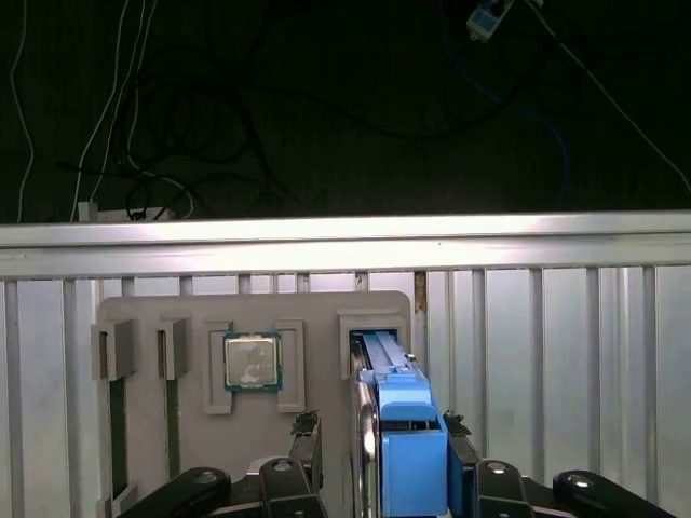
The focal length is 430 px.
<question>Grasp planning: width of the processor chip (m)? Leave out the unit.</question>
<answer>0.036</answer>
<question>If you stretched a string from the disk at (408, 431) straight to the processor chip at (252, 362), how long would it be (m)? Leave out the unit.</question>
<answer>0.161</answer>
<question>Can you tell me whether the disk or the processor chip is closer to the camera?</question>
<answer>disk</answer>
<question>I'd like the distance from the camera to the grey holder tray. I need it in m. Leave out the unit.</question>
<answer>0.282</answer>
